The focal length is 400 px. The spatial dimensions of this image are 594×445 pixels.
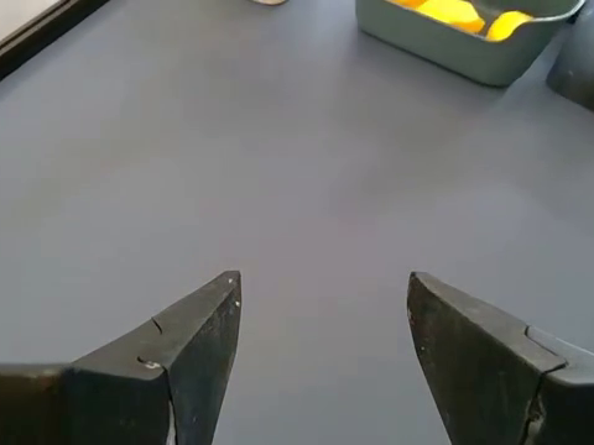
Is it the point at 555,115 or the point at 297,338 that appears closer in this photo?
the point at 297,338

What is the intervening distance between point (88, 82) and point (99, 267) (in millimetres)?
211

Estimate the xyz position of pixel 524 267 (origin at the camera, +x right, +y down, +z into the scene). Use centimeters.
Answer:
(16.3, 3.3, 29.2)

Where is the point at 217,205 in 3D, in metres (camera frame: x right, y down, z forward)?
(-0.063, -0.013, 0.311)

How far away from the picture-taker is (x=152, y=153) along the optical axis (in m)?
0.34

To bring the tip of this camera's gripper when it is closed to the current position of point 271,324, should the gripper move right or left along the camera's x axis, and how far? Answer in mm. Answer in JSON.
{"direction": "left", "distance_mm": 23}

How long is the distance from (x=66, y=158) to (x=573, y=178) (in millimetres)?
425

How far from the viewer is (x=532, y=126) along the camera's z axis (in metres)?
0.37

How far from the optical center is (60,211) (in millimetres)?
304

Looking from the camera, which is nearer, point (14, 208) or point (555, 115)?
point (14, 208)

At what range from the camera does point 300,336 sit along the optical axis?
259 millimetres

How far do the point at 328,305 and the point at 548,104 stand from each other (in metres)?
0.29

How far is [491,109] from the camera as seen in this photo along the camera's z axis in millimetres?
378

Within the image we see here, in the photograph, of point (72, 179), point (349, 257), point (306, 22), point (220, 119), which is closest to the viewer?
point (349, 257)

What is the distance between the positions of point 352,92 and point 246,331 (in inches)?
9.79

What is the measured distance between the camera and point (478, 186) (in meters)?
0.33

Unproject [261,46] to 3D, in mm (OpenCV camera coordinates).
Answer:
(-38, -185, 422)

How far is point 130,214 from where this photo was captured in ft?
1.00

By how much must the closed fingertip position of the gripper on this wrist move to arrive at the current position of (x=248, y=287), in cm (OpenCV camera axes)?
(-4.0, 2.5, 16.7)

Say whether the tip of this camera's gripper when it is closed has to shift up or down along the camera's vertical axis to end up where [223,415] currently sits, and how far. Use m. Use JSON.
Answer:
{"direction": "down", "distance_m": 0.094}

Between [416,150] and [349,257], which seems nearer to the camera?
[349,257]

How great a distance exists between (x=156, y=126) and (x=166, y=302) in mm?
170

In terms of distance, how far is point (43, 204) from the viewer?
0.31m

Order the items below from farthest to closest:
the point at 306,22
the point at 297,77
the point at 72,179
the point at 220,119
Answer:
the point at 306,22
the point at 297,77
the point at 220,119
the point at 72,179

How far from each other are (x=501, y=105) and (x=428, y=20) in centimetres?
10.4

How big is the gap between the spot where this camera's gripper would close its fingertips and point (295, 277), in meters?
0.17

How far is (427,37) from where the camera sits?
1.260ft
